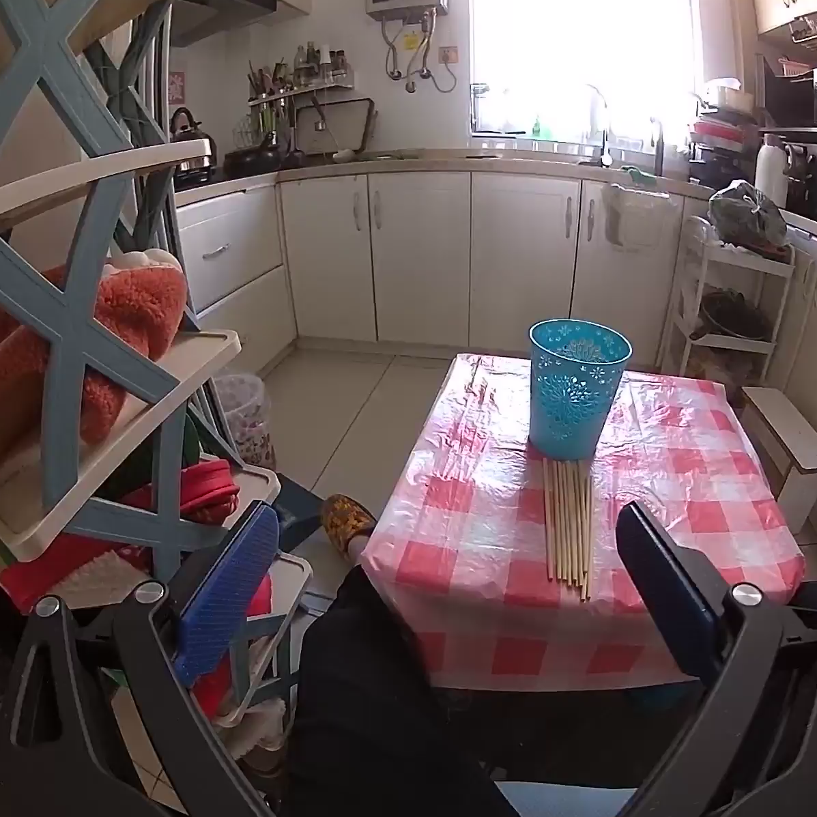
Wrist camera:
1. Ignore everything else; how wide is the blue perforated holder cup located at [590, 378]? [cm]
That'd be about 11.1 centimetres.
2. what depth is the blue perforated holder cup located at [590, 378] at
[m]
The camera is 0.472 metres from the blue perforated holder cup located at [590, 378].
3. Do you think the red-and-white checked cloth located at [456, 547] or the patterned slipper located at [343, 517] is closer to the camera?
The closer one is the red-and-white checked cloth.
